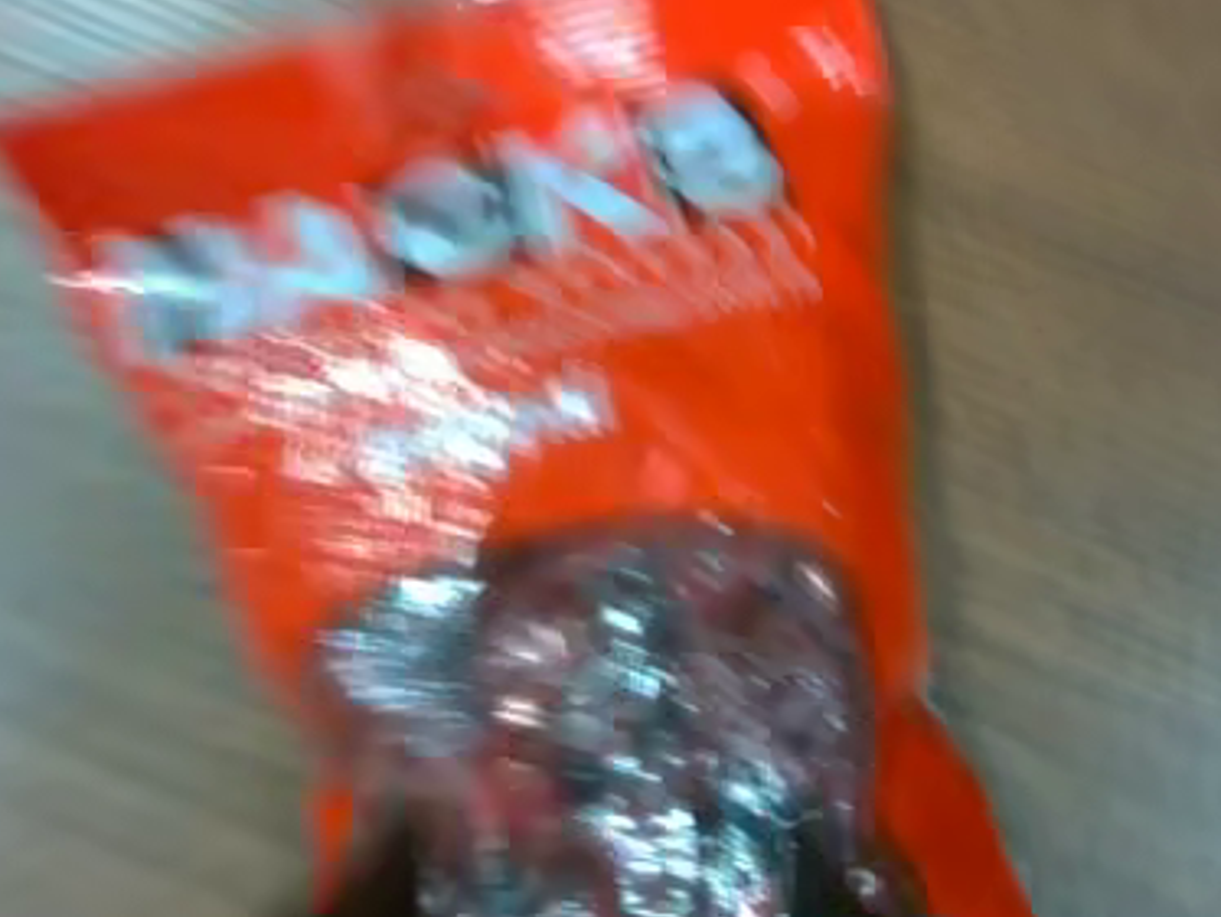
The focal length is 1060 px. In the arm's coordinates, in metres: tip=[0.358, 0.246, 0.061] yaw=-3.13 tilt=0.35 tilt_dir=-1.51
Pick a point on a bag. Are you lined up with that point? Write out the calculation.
Bag: pixel (517, 458)
Spot straight below the gripper: (605, 780)
Gap right in the picture: about -0.011 m
Gap up in the picture: about 0.032 m
Picture right, in the arm's axes = (cos(yaw), sin(yaw)) = (cos(-3.13), sin(-3.13)) = (-1.000, -0.012)
Picture up, in the arm's axes = (-sin(yaw), cos(yaw)) = (0.012, -1.000)
Move = gap right * picture right + gap up * picture up = -0.011 * (-1.000, -0.012) + 0.032 * (0.012, -1.000) = (0.011, -0.032) m
Goal = tip + move = (0.358, 0.246) + (0.011, -0.032) = (0.369, 0.214) m
Length of the move = sqrt(0.011^2 + (-0.032)^2) = 0.034 m
Lined up (within 0.02 m)? 0.034 >= 0.02, so no
